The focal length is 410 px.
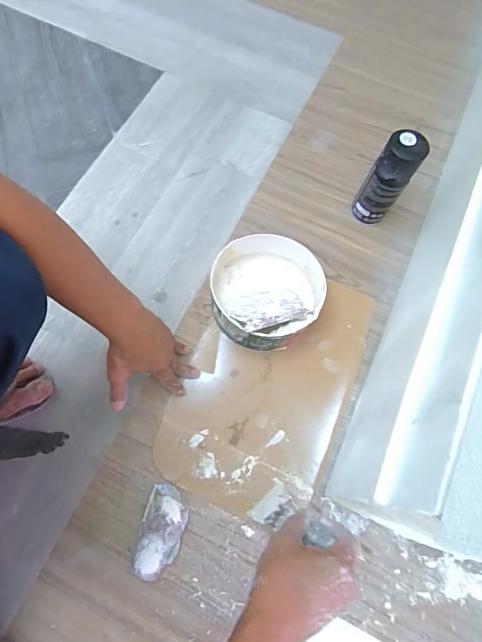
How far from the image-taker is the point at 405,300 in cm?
70.8

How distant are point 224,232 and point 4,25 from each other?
2.227 feet

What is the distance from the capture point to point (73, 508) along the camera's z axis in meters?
0.56

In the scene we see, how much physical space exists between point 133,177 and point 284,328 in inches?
16.81

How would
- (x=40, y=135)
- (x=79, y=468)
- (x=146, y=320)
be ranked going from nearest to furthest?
(x=146, y=320)
(x=79, y=468)
(x=40, y=135)

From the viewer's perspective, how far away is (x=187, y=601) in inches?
20.98

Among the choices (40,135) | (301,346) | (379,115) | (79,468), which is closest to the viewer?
(79,468)

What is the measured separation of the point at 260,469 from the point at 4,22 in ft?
3.42

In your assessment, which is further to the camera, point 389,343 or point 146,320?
point 389,343

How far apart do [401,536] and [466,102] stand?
0.84 meters

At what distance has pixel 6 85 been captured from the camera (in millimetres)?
814

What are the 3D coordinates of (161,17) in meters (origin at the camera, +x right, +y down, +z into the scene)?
(-0.181, -0.684, 0.915)

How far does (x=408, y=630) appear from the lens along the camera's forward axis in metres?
0.54

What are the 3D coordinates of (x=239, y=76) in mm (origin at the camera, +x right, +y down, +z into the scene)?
(-5, -513, 862)

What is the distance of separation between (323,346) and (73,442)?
16.39 inches

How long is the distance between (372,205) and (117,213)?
45.1 cm

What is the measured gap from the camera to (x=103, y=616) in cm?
51.8

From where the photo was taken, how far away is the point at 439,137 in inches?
33.46

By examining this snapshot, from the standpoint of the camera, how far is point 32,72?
32.10 inches

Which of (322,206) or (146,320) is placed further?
(322,206)

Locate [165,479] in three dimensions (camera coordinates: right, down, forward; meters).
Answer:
(-0.110, 0.230, 0.582)

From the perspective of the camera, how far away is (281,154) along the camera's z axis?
807 millimetres
